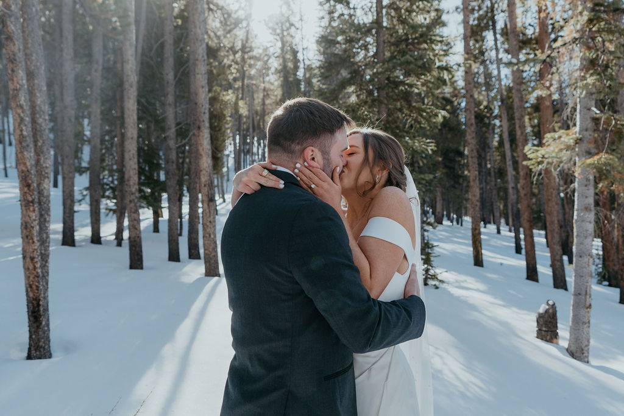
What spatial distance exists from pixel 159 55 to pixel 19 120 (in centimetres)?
1504

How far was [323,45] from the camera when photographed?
43.7 ft

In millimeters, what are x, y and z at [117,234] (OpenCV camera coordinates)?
(-7663, 1031, 16609)

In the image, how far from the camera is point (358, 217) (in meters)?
2.61

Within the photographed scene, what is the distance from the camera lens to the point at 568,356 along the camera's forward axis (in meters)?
7.12

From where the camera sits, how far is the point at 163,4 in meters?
16.5

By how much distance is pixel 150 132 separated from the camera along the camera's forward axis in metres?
18.0

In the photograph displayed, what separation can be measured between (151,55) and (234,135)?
21.3 m

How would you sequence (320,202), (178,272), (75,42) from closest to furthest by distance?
(320,202) → (178,272) → (75,42)

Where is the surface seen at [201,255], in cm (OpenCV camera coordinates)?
(-444, 191, 1695)

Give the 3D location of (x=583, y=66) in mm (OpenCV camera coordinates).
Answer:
(4661, -2438, 7246)

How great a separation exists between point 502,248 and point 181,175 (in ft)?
57.8

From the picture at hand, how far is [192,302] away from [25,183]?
3.92m

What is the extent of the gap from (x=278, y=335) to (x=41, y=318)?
4892 mm

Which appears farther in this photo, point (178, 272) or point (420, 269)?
point (178, 272)

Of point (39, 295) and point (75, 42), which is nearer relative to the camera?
point (39, 295)

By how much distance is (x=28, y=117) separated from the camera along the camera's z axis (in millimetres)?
5000

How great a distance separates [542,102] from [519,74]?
1613 millimetres

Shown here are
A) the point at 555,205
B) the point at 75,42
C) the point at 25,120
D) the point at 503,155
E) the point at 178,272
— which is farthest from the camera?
the point at 503,155

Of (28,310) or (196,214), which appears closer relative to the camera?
(28,310)

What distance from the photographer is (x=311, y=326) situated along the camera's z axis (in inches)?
60.6

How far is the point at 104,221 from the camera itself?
25609mm

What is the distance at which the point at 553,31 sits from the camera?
11789 millimetres
